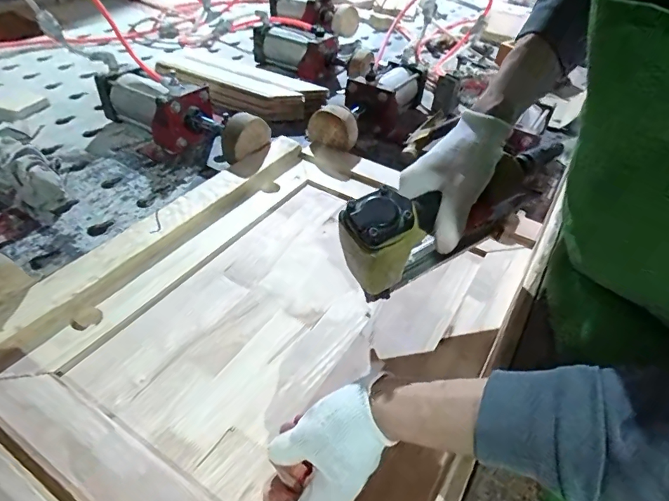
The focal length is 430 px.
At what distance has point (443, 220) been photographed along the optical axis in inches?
15.59

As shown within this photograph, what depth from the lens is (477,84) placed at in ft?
3.211

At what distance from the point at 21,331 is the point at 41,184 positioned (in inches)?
10.95

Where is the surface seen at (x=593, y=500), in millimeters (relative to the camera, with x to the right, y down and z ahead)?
(145, 140, 241)

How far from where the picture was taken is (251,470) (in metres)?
0.397

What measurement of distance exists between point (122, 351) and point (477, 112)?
0.447 m

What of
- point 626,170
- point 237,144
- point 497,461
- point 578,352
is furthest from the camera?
point 237,144

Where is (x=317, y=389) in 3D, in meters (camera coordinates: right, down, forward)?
(-0.019, 0.151, 0.464)

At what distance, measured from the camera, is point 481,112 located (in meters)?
0.394

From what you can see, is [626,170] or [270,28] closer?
[626,170]

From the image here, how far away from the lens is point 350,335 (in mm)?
523

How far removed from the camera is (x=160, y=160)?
0.787 meters

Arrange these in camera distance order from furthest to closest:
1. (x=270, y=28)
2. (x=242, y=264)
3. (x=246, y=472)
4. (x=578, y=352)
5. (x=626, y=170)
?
1. (x=270, y=28)
2. (x=242, y=264)
3. (x=246, y=472)
4. (x=578, y=352)
5. (x=626, y=170)

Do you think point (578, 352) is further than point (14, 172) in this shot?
No

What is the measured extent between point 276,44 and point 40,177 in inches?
28.75

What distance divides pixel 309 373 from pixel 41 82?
0.963 metres

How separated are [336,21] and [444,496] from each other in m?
1.305

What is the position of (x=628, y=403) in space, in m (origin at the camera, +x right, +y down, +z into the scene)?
(0.165, 0.086, 0.241)

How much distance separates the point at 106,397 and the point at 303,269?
0.279 metres

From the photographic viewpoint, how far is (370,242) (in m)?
0.368

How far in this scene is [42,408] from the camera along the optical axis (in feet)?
1.347

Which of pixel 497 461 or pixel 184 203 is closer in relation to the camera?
pixel 497 461

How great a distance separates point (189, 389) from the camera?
1.485 ft
